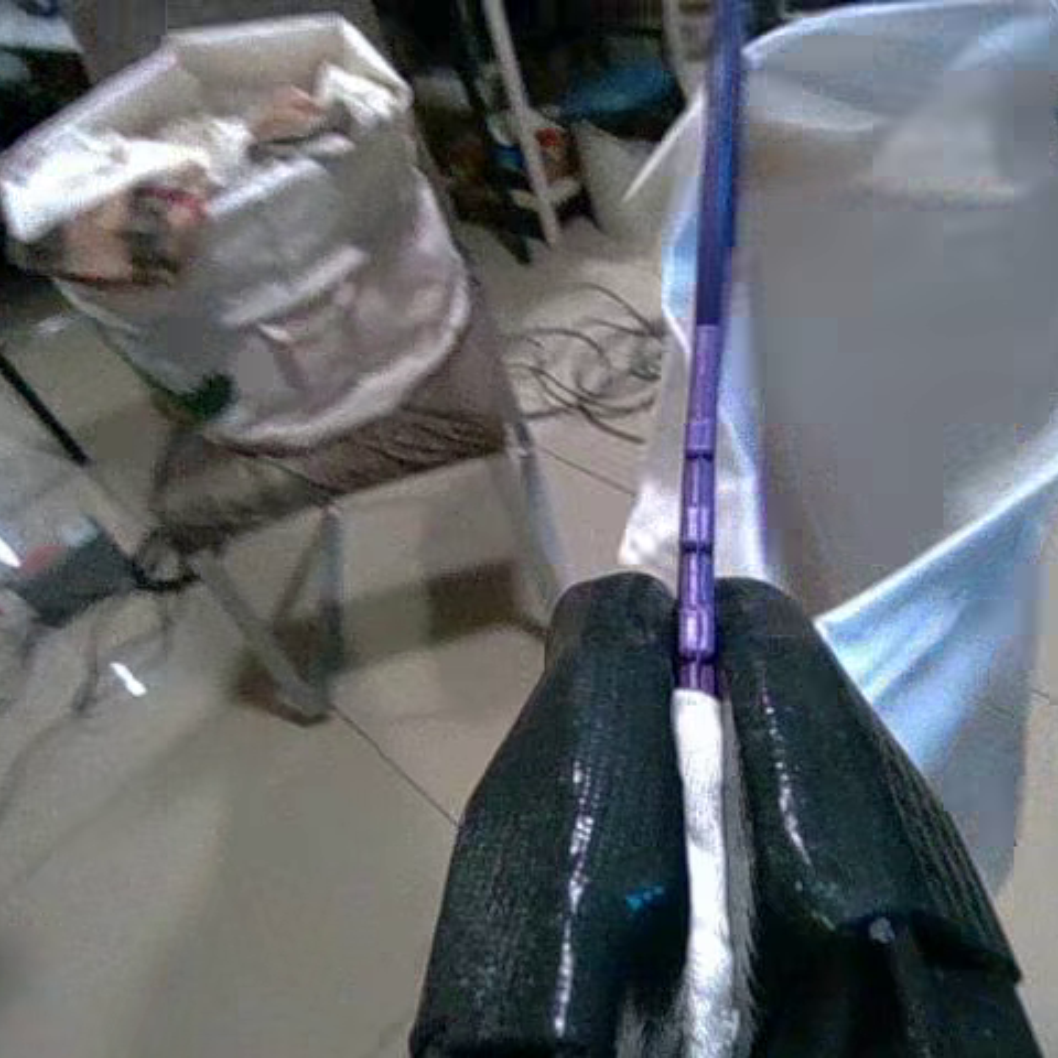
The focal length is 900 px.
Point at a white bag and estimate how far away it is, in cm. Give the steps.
Pixel: (318, 303)
Edges: (119, 349), (409, 104)
Size in pixels = √((409 − 119)² + (349 − 104)²) = 380 px
Real size ≈ 35.9 cm
Depth = focal length × real size / size in pixels = 900 × 35.9 / 380 = 85.0 cm
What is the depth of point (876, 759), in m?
0.067
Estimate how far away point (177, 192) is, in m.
0.754
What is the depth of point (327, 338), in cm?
86.9
